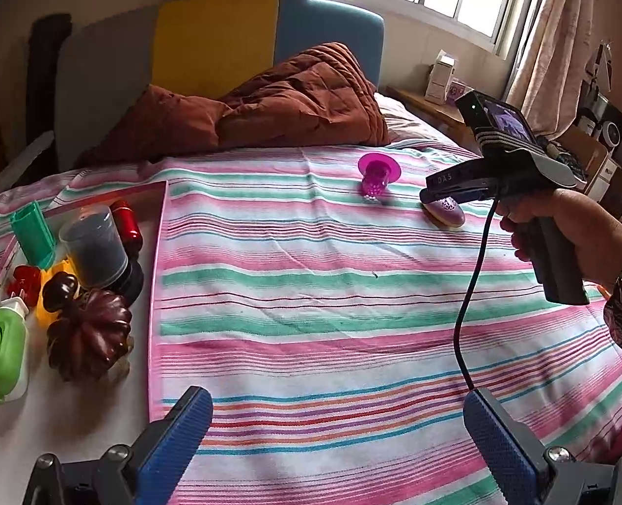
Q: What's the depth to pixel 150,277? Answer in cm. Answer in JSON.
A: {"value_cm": 21.2}
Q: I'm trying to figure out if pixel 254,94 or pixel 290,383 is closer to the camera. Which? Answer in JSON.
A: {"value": "pixel 290,383"}
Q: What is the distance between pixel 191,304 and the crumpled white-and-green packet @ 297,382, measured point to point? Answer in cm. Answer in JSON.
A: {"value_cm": null}
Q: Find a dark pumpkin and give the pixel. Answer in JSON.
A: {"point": [90, 337]}
